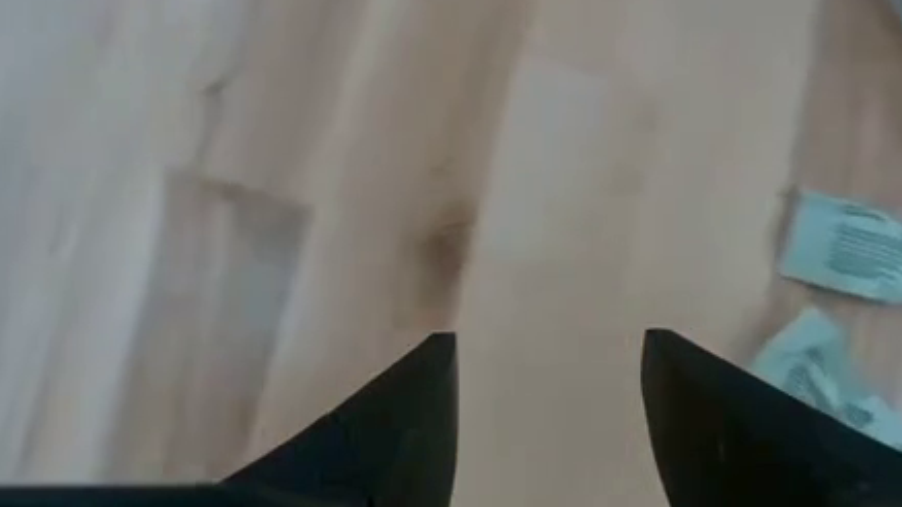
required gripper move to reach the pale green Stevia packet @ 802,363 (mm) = 81 to the right, 46 down and 79 forward
